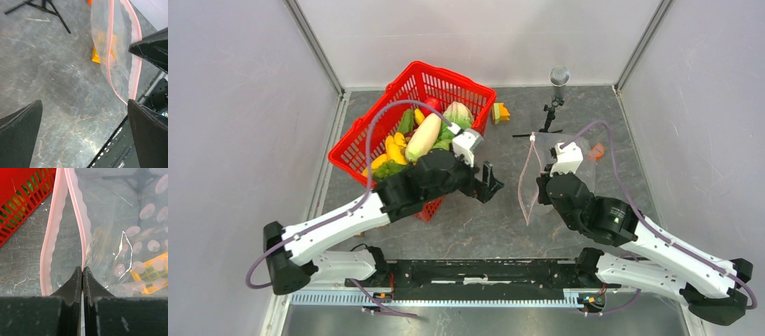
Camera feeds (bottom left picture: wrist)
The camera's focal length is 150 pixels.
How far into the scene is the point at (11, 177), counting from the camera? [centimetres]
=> 29
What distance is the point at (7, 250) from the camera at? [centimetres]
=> 42
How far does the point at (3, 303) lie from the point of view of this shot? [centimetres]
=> 3
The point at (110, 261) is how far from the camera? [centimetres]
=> 36
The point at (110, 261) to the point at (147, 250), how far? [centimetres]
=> 9
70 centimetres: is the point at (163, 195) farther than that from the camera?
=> No.
